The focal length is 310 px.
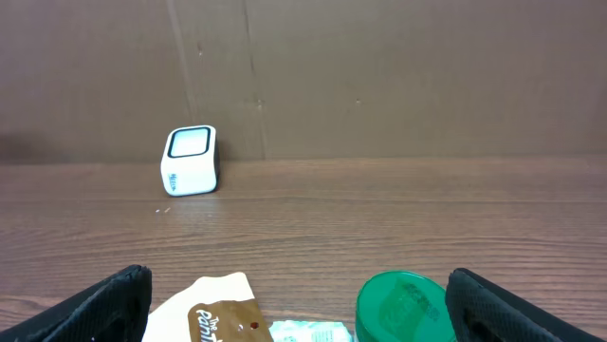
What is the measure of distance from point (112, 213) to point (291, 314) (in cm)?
37.1

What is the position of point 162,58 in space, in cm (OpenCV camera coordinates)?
(-26.6, -21.3, 58.8)

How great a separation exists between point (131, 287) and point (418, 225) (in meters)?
0.386

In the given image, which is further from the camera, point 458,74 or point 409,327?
point 458,74

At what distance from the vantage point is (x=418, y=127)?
0.575 meters

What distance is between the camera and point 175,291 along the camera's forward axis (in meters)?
0.340

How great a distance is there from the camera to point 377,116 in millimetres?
578

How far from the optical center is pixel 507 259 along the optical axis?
340 mm

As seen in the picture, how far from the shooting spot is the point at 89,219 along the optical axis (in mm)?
491

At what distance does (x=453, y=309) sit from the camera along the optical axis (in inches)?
3.56

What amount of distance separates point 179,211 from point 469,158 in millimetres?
527

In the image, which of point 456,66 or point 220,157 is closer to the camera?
point 456,66

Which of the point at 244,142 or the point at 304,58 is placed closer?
the point at 304,58

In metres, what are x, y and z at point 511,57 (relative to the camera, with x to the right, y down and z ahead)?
(0.346, -0.184, 0.501)

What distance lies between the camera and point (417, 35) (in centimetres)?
50.6

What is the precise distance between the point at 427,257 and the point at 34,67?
32.38 inches

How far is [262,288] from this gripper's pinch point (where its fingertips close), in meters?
0.261

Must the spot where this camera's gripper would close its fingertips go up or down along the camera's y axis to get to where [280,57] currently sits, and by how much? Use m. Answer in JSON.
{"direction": "up", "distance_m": 0.237}

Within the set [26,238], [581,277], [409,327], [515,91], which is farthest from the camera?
[515,91]

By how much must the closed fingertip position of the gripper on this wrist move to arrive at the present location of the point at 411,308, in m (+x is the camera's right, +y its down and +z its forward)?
(0.071, 0.054, 0.101)

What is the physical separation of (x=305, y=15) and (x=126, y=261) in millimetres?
460

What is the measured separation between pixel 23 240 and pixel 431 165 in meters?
0.668

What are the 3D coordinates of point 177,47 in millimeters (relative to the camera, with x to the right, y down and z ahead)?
(-231, -230, 574)

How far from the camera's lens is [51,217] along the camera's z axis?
507 millimetres

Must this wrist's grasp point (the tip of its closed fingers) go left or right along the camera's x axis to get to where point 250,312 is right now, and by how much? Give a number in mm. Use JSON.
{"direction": "left", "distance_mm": 45}

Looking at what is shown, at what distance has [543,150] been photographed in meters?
0.559

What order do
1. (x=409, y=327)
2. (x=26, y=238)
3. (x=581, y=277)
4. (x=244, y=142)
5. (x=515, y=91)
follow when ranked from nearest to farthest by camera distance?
(x=409, y=327)
(x=581, y=277)
(x=26, y=238)
(x=515, y=91)
(x=244, y=142)
